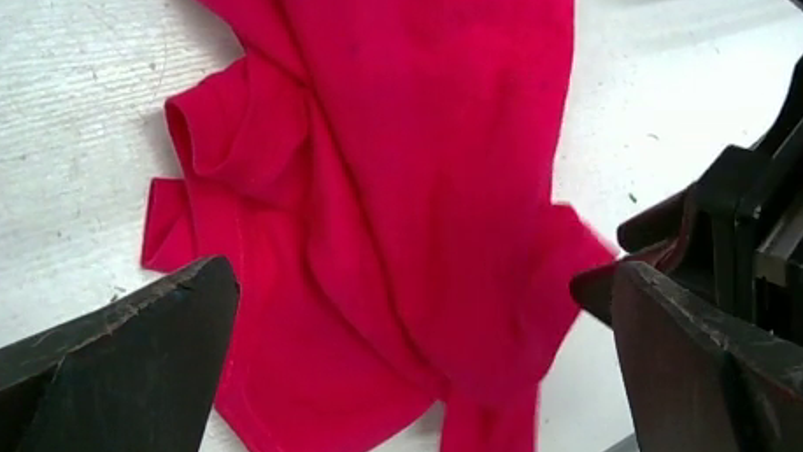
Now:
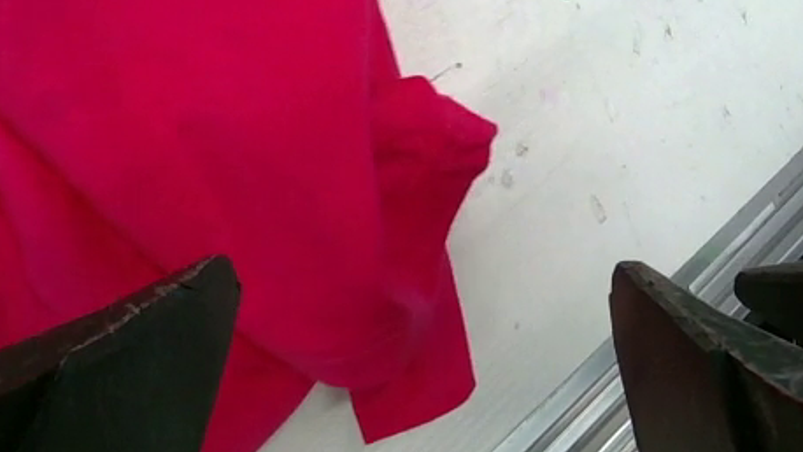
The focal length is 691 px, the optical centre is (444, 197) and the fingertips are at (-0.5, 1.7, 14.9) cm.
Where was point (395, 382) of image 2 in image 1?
[479, 423]
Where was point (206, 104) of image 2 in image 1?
[454, 188]
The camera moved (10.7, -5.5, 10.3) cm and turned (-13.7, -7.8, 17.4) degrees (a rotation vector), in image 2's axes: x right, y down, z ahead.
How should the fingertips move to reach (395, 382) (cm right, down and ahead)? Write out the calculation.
In image 1: (479, 423)
Lens distortion: small
With the camera's turn undone = (479, 423) rotated by (13.7, 7.8, -17.4) degrees = (610, 221)
Disparity in x = 610 - 395 = 215 px
Pixels from centre = 610 - 444 = 166 px
Depth = (focal length · move right - pixels from centre · move ahead) / disparity = (691 · 10.7 - 166 · 10.3) / 215 = (7393.7 - 1709.8) / 215 = 5683.9 / 215 = 26.4 cm
Right of the camera = (x - centre x) · depth / focal length = (395 - 444) · 26.4 / 691 = -1.9 cm
Down from the camera = (y - centre y) · depth / focal length = (382 - 197) · 26.4 / 691 = 7.1 cm
From the fingertips = (right, down, depth) - fingertips = (-1.9, 7.1, 26.4) - (-0.5, 1.7, 14.9) = (-1.4, 5.4, 11.5) cm
Between the fingers? no
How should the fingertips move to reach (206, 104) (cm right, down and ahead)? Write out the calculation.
In image 1: (454, 188)
Lens distortion: small
With the camera's turn undone = (454, 188) rotated by (13.7, 7.8, -17.4) degrees = (521, 3)
Disparity in x = 521 - 206 = 315 px
Pixels from centre = 521 - 444 = 77 px
Depth = (focal length · move right - pixels from centre · move ahead) / disparity = (691 · 10.7 - 77 · 10.3) / 315 = (7393.7 - 793.1) / 315 = 6600.6 / 315 = 21.0 cm
Right of the camera = (x - centre x) · depth / focal length = (206 - 444) · 21.0 / 691 = -7.2 cm
Down from the camera = (y - centre y) · depth / focal length = (104 - 197) · 21.0 / 691 = -2.8 cm
From the fingertips = (right, down, depth) - fingertips = (-7.2, -2.8, 21.0) - (-0.5, 1.7, 14.9) = (-6.7, -4.5, 6.1) cm
Between the fingers? no
